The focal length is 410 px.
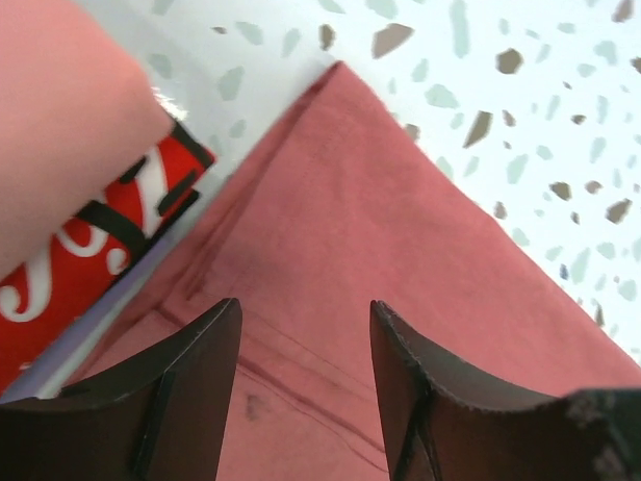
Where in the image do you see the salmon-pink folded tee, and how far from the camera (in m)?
(50, 114), 0.095 m

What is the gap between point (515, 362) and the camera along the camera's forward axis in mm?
269

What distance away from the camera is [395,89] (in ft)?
0.713

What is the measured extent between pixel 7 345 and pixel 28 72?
0.078 m

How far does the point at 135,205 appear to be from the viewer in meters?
0.135

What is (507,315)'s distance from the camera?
0.261m

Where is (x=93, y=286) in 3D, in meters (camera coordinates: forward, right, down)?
(0.132, -0.074, 0.015)

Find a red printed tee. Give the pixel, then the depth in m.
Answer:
(80, 249), 0.126 m

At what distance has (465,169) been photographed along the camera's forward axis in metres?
0.238

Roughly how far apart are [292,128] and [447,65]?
9.9 cm

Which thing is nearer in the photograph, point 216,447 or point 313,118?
point 216,447

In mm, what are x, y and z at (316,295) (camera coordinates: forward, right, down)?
(212, -2, 28)

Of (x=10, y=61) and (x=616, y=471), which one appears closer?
(x=616, y=471)

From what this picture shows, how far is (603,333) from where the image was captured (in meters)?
0.288

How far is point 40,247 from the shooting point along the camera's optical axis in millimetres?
113

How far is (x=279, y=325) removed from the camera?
20.7cm

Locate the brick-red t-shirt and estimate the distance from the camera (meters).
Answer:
[382, 249], 0.221 meters

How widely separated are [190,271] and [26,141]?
0.337ft

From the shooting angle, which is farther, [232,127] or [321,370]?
[321,370]

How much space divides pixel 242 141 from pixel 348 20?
0.082 m
